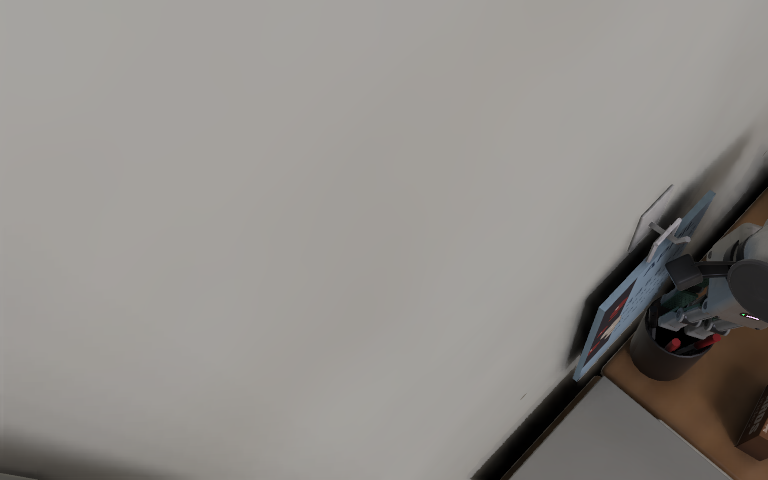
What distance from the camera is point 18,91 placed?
8.6 centimetres

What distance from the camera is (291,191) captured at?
0.14 m

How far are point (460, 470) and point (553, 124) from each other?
0.48 m

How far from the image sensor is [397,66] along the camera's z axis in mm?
143

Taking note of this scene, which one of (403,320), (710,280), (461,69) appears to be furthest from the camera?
(710,280)

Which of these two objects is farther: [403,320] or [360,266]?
[403,320]

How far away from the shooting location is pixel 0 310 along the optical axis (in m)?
0.11

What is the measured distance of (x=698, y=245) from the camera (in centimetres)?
92.5

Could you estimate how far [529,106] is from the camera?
0.21 meters

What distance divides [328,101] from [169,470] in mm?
127

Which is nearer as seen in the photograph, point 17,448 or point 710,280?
point 17,448

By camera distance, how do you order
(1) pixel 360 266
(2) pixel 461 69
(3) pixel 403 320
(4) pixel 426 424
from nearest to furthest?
1. (2) pixel 461 69
2. (1) pixel 360 266
3. (3) pixel 403 320
4. (4) pixel 426 424

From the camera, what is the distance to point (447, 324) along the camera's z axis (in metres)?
0.29

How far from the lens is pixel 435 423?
1.335 feet

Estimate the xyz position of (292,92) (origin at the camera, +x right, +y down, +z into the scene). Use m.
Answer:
(-0.019, -0.030, 0.124)

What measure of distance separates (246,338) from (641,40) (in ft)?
0.63

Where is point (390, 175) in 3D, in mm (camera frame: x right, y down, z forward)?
(2, -18, 171)

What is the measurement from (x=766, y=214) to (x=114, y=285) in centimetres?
96.7

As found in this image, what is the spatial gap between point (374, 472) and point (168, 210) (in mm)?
295

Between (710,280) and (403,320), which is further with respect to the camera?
(710,280)

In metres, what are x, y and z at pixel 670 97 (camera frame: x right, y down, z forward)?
(0.152, -0.076, 0.321)

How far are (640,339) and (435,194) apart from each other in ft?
2.11

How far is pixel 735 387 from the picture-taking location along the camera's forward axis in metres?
0.77
